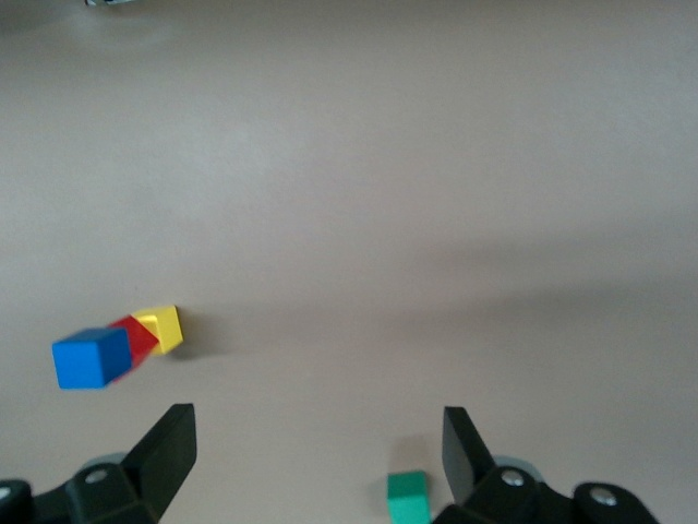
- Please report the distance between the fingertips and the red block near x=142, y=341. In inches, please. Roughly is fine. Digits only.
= 16
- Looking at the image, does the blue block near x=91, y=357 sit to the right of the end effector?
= no
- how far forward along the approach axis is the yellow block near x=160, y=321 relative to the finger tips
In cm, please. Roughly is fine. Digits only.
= 35
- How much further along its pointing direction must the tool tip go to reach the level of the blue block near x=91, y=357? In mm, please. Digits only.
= 240
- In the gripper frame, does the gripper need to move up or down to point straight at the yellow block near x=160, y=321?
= down
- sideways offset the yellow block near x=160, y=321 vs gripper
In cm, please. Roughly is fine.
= left by 22
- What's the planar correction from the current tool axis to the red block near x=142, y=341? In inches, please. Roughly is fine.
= left by 9, then down by 3
